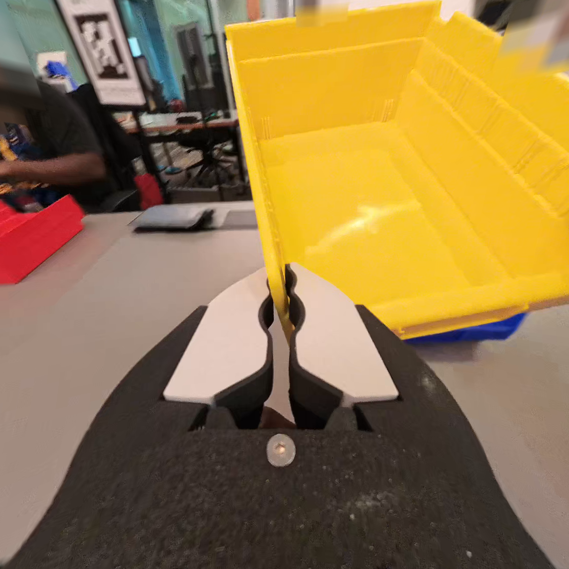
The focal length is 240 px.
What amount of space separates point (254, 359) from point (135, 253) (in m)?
0.625

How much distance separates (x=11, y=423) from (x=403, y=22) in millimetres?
640

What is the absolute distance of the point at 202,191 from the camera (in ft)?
8.827

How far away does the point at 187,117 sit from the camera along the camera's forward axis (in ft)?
6.863

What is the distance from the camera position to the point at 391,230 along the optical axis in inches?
9.17

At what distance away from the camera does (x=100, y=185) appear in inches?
40.91

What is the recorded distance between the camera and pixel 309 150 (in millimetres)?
286

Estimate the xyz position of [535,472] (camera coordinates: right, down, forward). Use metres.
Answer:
(0.254, 0.191, 0.242)

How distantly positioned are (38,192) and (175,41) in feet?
4.540

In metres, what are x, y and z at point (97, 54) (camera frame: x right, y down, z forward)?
(-0.614, -0.756, 0.783)

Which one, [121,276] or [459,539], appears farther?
[121,276]

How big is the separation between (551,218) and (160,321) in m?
0.487

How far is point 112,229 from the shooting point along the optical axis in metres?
0.714

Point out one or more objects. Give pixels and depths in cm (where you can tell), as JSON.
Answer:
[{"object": "grey table", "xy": [108, 308], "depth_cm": 44.7}, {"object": "blue box", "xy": [480, 329]}, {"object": "red box", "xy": [33, 234], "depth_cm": 58.2}, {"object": "yellow box", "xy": [385, 191], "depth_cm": 25.6}]

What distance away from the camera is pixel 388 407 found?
0.061m

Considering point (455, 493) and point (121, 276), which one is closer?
point (455, 493)

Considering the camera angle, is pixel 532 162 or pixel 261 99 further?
pixel 261 99

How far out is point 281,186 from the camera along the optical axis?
10.32 inches
